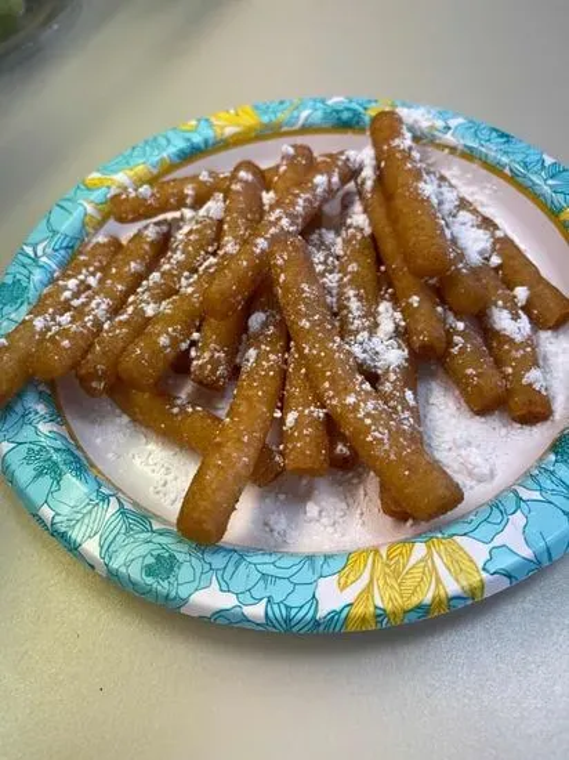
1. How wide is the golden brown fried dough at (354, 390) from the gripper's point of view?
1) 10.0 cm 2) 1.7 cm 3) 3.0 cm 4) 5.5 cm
2
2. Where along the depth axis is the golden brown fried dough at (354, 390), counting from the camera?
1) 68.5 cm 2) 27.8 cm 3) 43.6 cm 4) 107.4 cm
3
